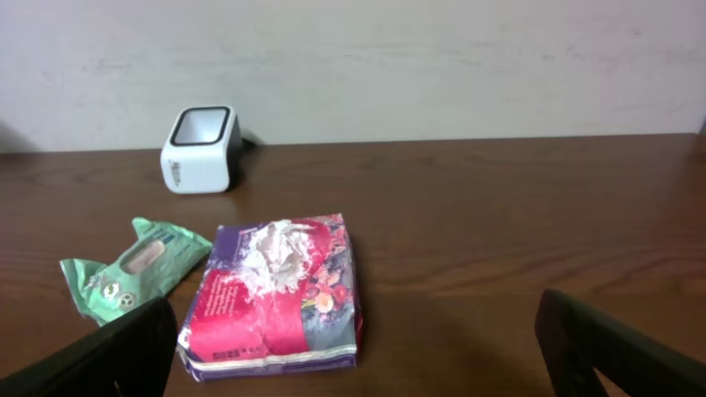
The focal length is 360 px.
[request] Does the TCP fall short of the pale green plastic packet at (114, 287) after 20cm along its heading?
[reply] no
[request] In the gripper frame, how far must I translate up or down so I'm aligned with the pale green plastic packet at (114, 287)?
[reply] down by 11.3cm
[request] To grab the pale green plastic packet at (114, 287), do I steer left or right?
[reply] left
